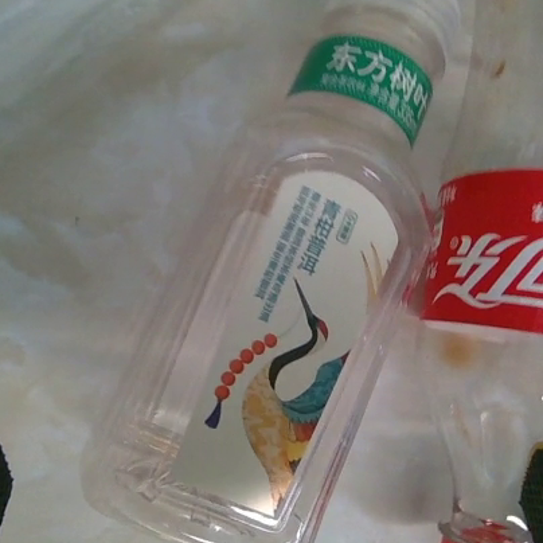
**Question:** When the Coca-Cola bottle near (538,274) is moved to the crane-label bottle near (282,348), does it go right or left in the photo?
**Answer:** left

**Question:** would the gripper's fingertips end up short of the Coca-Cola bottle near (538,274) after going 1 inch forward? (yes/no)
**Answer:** yes

